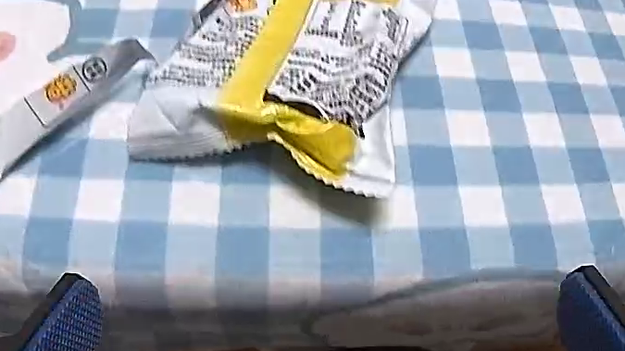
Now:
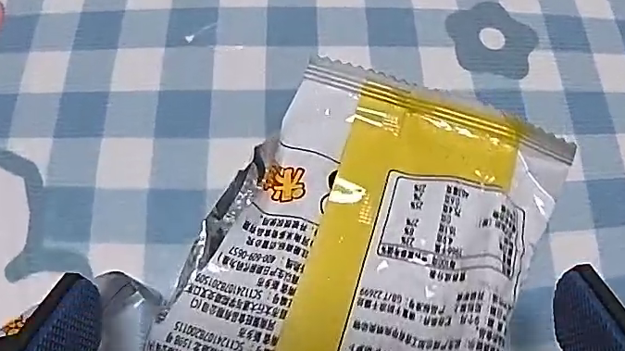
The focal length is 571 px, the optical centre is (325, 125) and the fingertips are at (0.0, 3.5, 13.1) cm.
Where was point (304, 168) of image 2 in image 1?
out of view
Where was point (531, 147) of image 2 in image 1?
out of view
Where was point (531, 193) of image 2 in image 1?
[412, 10]
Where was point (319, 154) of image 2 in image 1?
out of view
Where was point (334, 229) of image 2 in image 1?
[276, 22]
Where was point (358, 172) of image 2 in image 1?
out of view
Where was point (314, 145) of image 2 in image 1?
out of view
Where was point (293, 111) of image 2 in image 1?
out of view
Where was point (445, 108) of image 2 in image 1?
out of view
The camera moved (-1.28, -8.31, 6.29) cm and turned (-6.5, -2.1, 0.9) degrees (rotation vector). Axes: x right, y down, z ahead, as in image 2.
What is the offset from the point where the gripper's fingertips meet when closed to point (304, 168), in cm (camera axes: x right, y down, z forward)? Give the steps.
Match in image 1: out of view, so can't triangulate
Estimated depth ≈ 13.6 cm
Right of the camera = (x - centre x) * depth / focal length = (304 - 325) * 13.6 / 571 = -0.5 cm
Down from the camera = (y - centre y) * depth / focal length = (168 - 125) * 13.6 / 571 = 1.0 cm
Offset = (right, down, depth) - fingertips = (-0.5, 1.0, 13.6) - (0.0, 3.5, 13.1) = (-0.5, -2.5, 0.5) cm
Would closing now pinch that exact spot? no
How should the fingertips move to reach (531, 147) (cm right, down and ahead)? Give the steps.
Match in image 1: out of view, so can't triangulate
Estimated depth ≈ 14.4 cm
Right of the camera ≈ 5.4 cm
Down from the camera ≈ 0.6 cm
Offset = (right, down, depth) - fingertips = (5.4, 0.6, 14.4) - (0.0, 3.5, 13.1) = (5.4, -2.9, 1.3) cm
Would closing now pinch that exact spot? no
